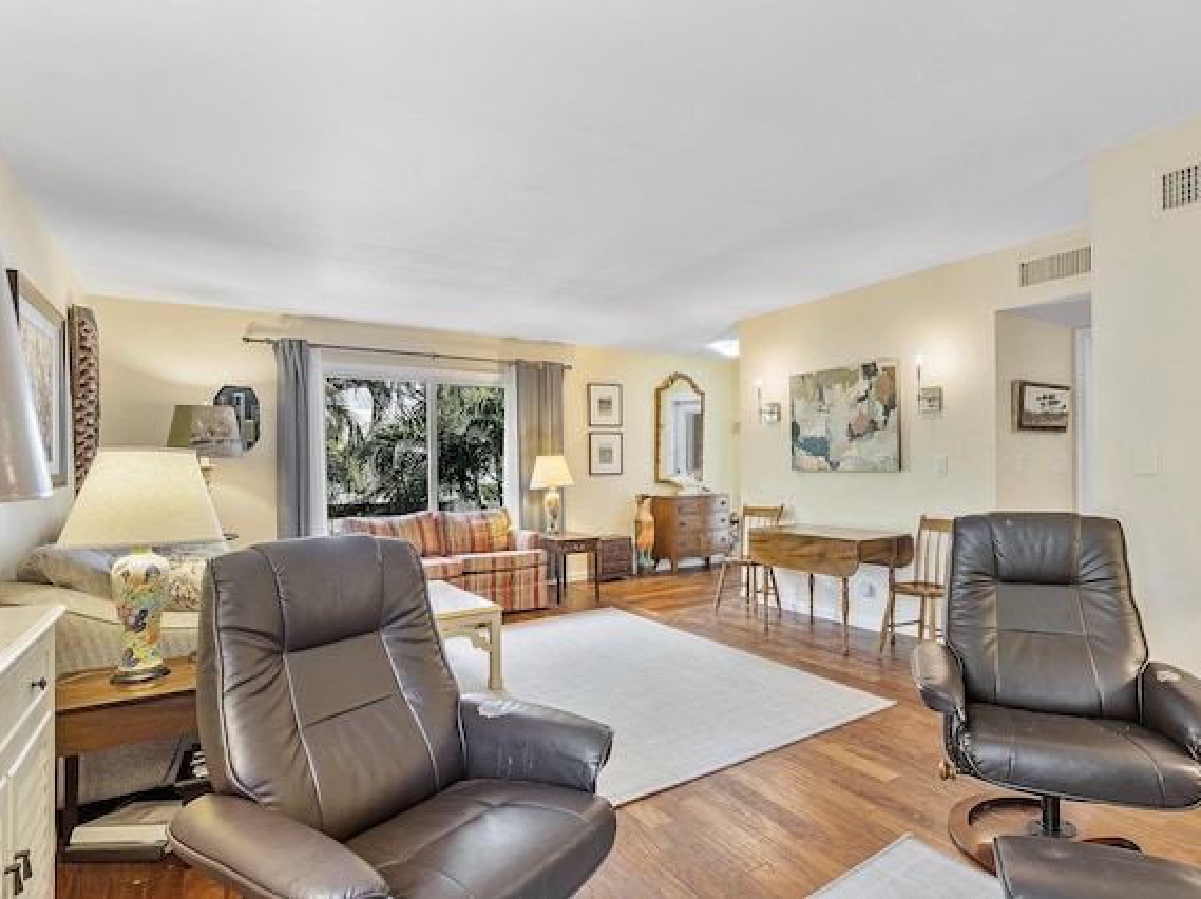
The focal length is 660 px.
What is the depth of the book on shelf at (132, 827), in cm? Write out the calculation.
Opposite edges: (70, 846), (180, 801)
True size ~ 37.9 cm
Size in pixels = sqrt((180 - 70)**2 + (846 - 801)**2) = 119 px
Distance = focal length * true size / size in pixels = 660 * 37.9 / 119 = 210.2 cm
